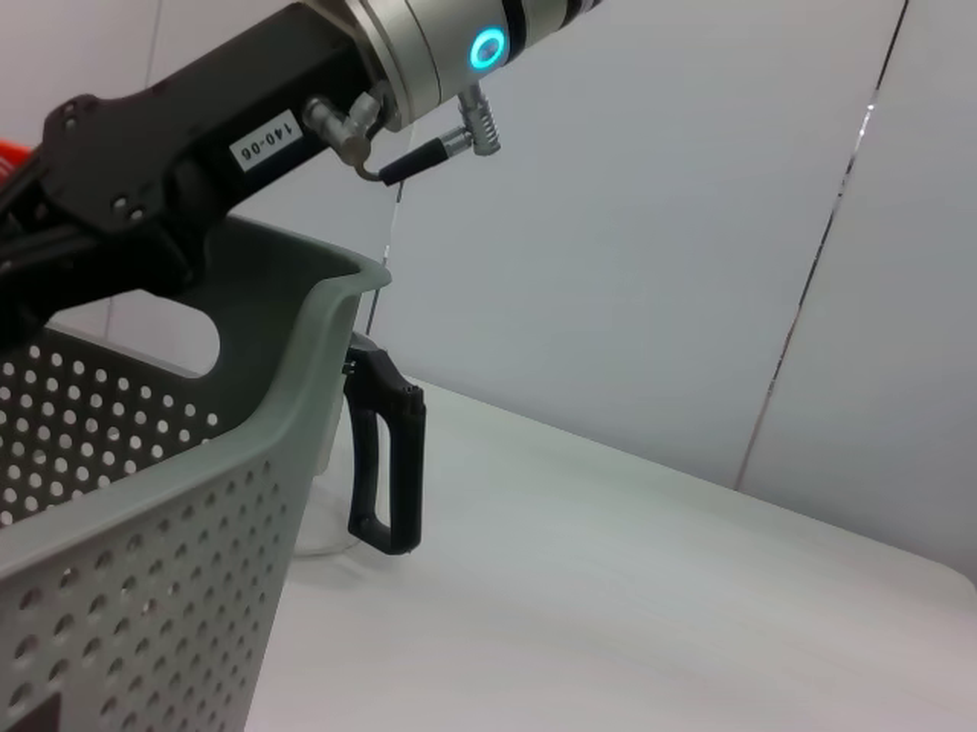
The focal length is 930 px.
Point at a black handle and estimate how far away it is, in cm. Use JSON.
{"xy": [377, 392], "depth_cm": 48.5}
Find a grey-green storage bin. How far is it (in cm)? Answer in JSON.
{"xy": [141, 587], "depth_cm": 20.7}
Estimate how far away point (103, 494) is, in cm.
18.1
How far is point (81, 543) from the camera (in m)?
0.17
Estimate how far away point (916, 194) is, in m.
0.79
